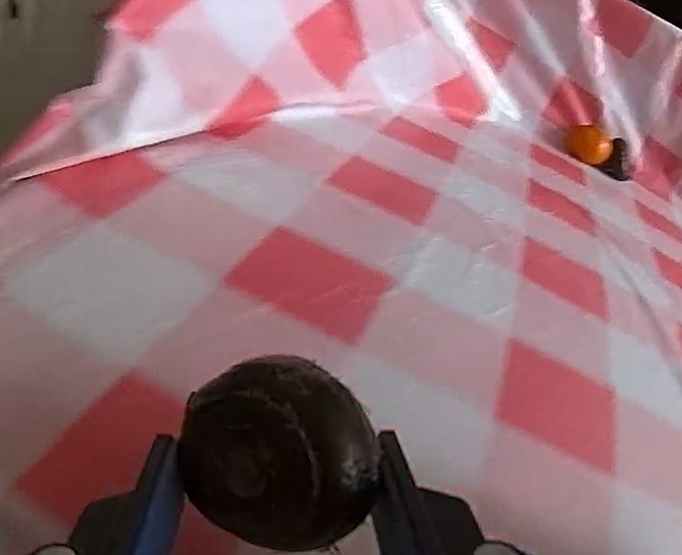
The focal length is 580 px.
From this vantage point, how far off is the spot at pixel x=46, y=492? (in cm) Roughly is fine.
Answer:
Approx. 12 cm
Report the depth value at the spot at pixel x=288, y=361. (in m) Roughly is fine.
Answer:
Approx. 0.11 m
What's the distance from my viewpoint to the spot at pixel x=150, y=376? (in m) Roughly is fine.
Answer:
Approx. 0.17 m
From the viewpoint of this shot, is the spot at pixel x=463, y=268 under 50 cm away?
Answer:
Yes
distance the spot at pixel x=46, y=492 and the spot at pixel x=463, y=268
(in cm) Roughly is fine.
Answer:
Approx. 21 cm
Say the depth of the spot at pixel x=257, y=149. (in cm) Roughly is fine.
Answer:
Approx. 31 cm
